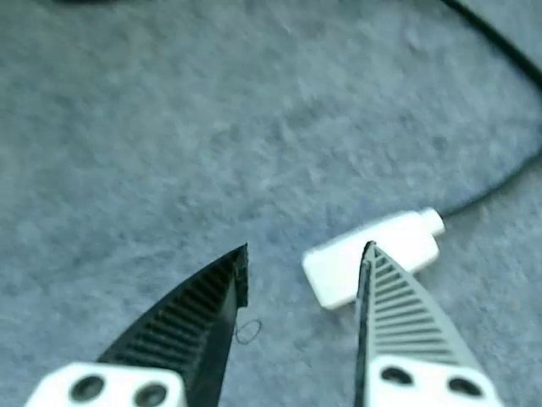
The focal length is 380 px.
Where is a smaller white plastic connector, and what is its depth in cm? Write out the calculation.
Position in the image: (405, 235)
Endpoints: (311, 284), (443, 224)
Apparent size = sqrt((443 - 311)^2 + (284 - 224)^2) = 145 px
Real size ≈ 5.7 cm
Depth = focal length * real size / apparent size = 380 * 5.7 / 145 = 14.9 cm
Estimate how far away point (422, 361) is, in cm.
7.8
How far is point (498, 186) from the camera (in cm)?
15.6
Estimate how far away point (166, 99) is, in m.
0.189
